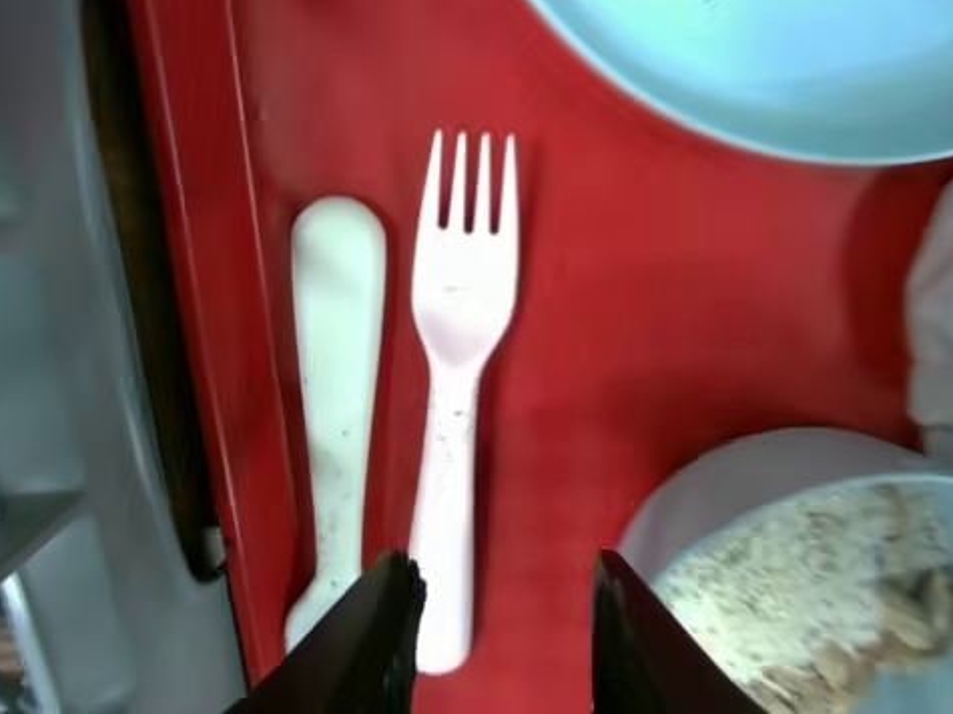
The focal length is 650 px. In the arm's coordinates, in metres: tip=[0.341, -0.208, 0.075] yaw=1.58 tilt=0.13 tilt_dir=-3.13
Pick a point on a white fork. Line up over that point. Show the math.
White fork: at (456, 374)
Spot straight below the gripper: (504, 389)
Gap right in the image ≈ -0.012 m
Gap up in the image ≈ 0.005 m
Image right, in the arm's axes = (cos(yaw), sin(yaw)) = (cos(1.58), sin(1.58)) = (-0.009, 1.000)
Image up, in the arm's axes = (-sin(yaw), cos(yaw)) = (-1.000, -0.009)
Move = gap right * image right + gap up * image up = -0.012 * (-0.009, 1.000) + 0.005 * (-1.000, -0.009) = (-0.005, -0.012) m
Goal = tip + move = (0.341, -0.208) + (-0.005, -0.012) = (0.336, -0.220) m
Length of the move = sqrt((-0.005)^2 + (-0.012)^2) = 0.013 m
Lined up before moving (within 0.02 m)? 0.013 < 0.02, so yes
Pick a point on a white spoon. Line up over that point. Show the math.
White spoon: at (336, 374)
Spot straight below the gripper: (504, 389)
Gap right in the image ≈ -0.042 m
Gap up in the image ≈ 0.005 m
Image right, in the arm's axes = (cos(yaw), sin(yaw)) = (cos(1.58), sin(1.58)) = (-0.009, 1.000)
Image up, in the arm's axes = (-sin(yaw), cos(yaw)) = (-1.000, -0.009)
Move = gap right * image right + gap up * image up = -0.042 * (-0.009, 1.000) + 0.005 * (-1.000, -0.009) = (-0.005, -0.042) m
Goal = tip + move = (0.341, -0.208) + (-0.005, -0.042) = (0.336, -0.250) m
Length of the move = sqrt((-0.005)^2 + (-0.042)^2) = 0.042 m
Lined up before moving (within 0.02 m)? 0.042 >= 0.02, so no
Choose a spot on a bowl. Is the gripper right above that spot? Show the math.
Bowl: at (867, 596)
Spot straight below the gripper: (504, 389)
Gap right in the image ≈ 0.102 m
Gap up in the image ≈ -0.059 m
Image right, in the arm's axes = (cos(yaw), sin(yaw)) = (cos(1.58), sin(1.58)) = (-0.009, 1.000)
Image up, in the arm's axes = (-sin(yaw), cos(yaw)) = (-1.000, -0.009)
Move = gap right * image right + gap up * image up = 0.102 * (-0.009, 1.000) + (-0.059) * (-1.000, -0.009) = (0.058, 0.103) m
Goal = tip + move = (0.341, -0.208) + (0.058, 0.103) = (0.399, -0.105) m
Length of the move = sqrt(0.058^2 + 0.103^2) = 0.118 m
Lined up (within 0.02 m)? 0.118 >= 0.02, so no
